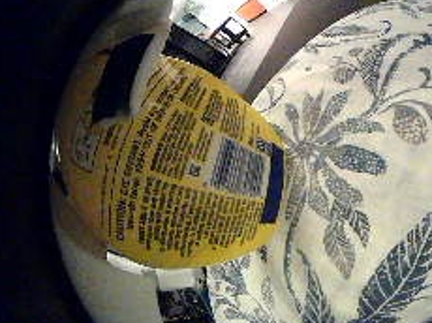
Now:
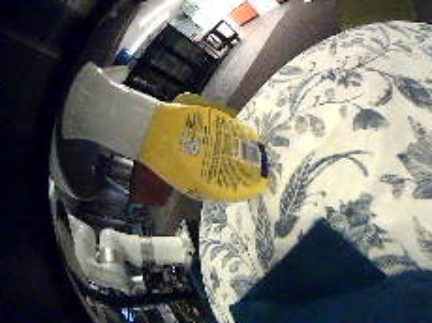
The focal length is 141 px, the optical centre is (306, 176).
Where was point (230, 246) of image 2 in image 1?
[255, 321]
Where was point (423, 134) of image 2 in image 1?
out of view
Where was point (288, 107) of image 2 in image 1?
[363, 85]
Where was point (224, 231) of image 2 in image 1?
[243, 299]
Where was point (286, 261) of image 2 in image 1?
out of view
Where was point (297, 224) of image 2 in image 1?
out of view
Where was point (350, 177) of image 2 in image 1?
out of view
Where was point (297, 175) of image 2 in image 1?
[411, 248]
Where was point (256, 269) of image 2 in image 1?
out of view
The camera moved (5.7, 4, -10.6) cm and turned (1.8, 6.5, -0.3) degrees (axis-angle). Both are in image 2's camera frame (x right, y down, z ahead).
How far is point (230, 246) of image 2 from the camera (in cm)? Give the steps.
In image 1: (255, 321)
Lens distortion: too large to triangulate
Estimated depth ≈ 19.2 cm
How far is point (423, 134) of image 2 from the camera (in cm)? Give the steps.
In image 1: out of view, so can't triangulate
Estimated depth ≈ 12.0 cm
